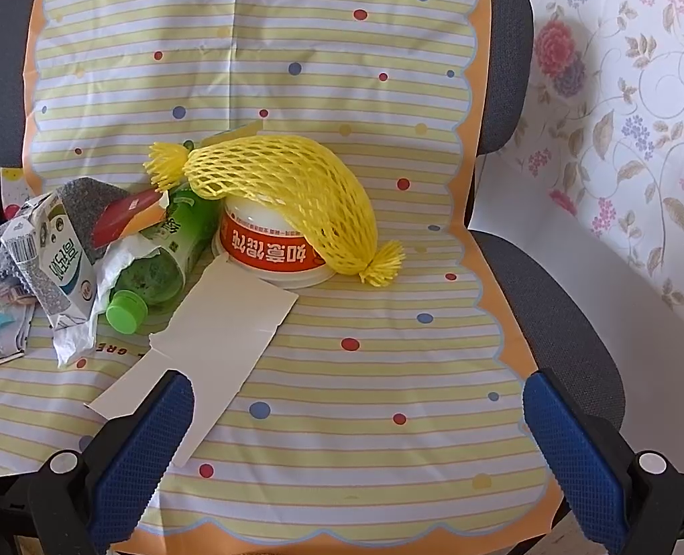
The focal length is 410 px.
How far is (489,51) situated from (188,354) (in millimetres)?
456

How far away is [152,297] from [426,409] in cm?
23.6

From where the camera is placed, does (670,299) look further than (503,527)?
Yes

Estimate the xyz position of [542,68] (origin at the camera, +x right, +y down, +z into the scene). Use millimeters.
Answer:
(382, -398, 650)

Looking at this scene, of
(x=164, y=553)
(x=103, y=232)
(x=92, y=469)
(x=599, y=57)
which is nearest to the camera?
(x=92, y=469)

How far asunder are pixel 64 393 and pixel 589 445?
33.1cm

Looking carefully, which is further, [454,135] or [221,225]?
[454,135]

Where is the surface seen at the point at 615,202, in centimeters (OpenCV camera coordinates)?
(44.9, -12.0, 56.2)

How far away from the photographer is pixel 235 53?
38.7cm

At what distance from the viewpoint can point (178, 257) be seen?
0.339 metres

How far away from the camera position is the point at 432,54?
41.7 centimetres

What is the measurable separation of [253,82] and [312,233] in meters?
0.195

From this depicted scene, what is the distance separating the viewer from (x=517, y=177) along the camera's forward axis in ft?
2.606

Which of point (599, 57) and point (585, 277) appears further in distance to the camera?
point (585, 277)

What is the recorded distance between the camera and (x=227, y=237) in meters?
0.394

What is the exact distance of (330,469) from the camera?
10.01 inches

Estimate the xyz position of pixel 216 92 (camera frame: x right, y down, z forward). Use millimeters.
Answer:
(-139, -201, 407)

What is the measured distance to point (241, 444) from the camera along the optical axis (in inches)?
10.18

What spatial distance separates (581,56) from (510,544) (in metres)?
0.721

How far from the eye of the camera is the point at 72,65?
367 mm

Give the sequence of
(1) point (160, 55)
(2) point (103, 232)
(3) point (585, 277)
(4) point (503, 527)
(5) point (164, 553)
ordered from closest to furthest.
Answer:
(5) point (164, 553) → (4) point (503, 527) → (2) point (103, 232) → (1) point (160, 55) → (3) point (585, 277)

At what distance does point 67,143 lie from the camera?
0.402 m

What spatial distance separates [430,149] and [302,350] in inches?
11.48
